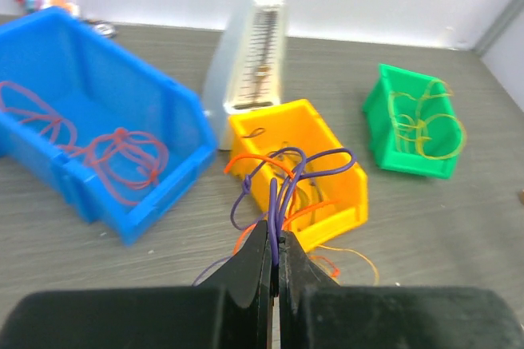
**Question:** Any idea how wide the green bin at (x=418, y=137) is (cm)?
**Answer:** Approx. 17.2 cm

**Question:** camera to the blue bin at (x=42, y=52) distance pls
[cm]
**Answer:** Approx. 39.2 cm

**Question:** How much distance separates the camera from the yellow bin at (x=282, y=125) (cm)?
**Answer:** Approx. 48.1 cm

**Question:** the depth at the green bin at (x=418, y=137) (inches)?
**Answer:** Approx. 23.4 in

